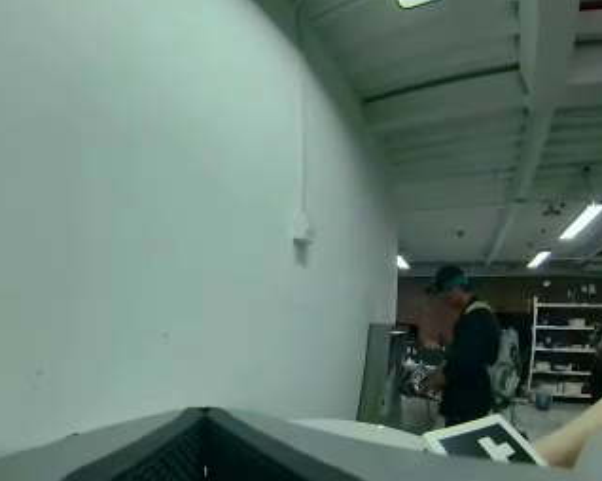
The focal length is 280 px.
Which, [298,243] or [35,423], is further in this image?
[298,243]

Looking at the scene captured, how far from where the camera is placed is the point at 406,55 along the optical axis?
1.777m

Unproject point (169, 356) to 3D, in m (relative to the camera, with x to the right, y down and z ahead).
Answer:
(-0.258, 0.241, 0.508)

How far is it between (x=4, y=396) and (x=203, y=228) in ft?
1.689

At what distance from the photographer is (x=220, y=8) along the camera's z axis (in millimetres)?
782

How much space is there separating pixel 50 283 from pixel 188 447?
1.346ft

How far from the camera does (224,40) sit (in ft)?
2.549

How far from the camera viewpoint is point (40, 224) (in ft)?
1.013

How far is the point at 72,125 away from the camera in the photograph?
1.198 feet

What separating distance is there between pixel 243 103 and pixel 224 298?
0.581 meters

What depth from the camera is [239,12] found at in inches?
34.59

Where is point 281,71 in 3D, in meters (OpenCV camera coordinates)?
(-0.045, -0.671, 1.075)

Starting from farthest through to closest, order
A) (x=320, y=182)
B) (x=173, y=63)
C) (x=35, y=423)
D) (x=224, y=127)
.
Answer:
(x=320, y=182), (x=224, y=127), (x=173, y=63), (x=35, y=423)

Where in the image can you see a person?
(472, 355)

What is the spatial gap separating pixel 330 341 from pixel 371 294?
29.72 inches

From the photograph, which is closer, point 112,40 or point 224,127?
point 112,40

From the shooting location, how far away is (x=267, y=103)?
951mm

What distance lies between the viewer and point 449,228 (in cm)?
445.1
